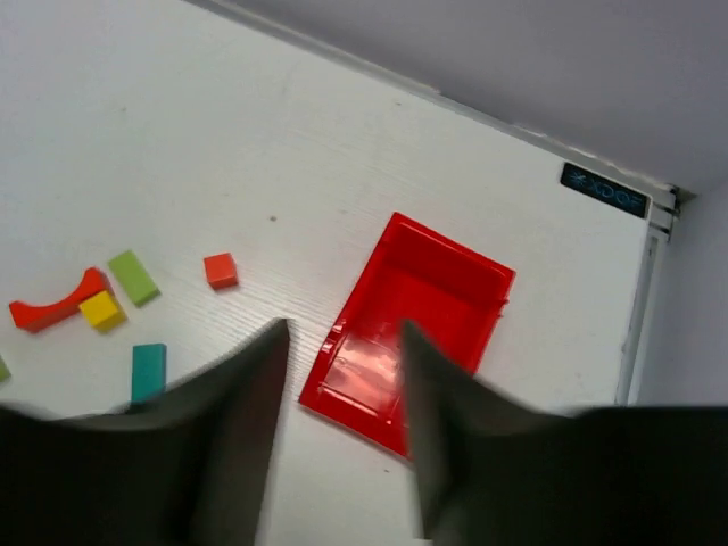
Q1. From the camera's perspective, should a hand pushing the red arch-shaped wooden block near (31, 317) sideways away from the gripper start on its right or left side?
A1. right

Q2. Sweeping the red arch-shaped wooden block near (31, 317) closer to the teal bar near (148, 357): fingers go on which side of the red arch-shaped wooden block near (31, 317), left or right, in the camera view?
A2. left

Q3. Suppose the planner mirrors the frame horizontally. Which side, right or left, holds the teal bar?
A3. right

